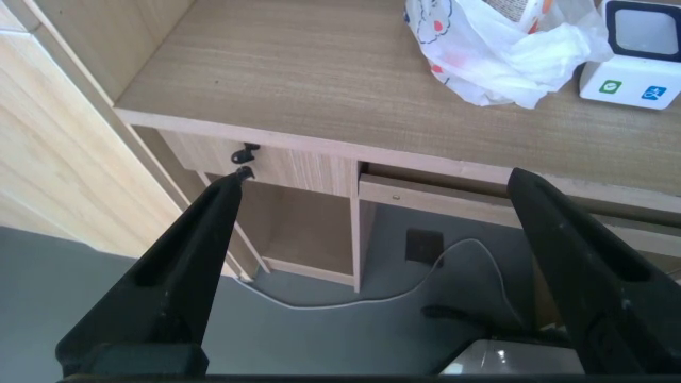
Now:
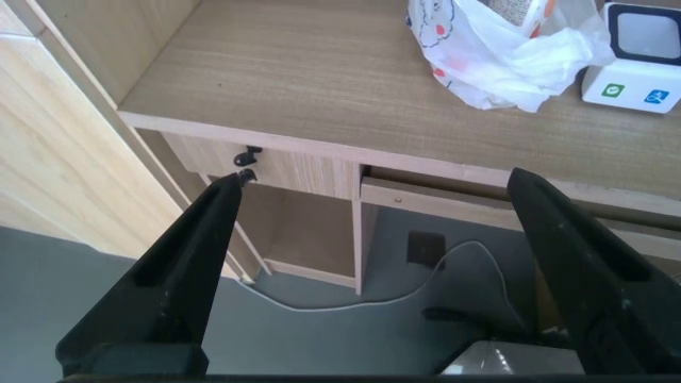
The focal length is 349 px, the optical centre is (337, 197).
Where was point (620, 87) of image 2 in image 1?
[618, 84]
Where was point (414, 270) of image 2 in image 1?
[412, 268]
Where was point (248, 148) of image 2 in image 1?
[245, 145]
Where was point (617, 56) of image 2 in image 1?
[615, 52]
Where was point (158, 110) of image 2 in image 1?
[154, 107]
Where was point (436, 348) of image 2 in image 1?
[435, 345]
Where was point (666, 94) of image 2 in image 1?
[663, 90]
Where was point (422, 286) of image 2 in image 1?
[421, 284]
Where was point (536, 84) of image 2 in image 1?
[534, 80]
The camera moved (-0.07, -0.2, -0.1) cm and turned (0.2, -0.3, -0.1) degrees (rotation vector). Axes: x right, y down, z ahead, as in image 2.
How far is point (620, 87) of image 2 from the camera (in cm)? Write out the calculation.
In image 1: (618, 84)
Lens distortion: small
Without the rotation = (618, 84) rotated by (-0.2, 0.3, 0.1) degrees = (621, 85)
Shift in y = 85 − 87 = -2 px, too small to triangulate
Estimated depth ≈ 37.7 cm
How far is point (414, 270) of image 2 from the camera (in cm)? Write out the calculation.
In image 1: (412, 268)
Lens distortion: small
Without the rotation = (412, 268) rotated by (-0.2, 0.3, 0.1) degrees = (414, 269)
Shift in y = 269 − 270 = -1 px, too small to triangulate
Estimated depth ≈ 100.5 cm
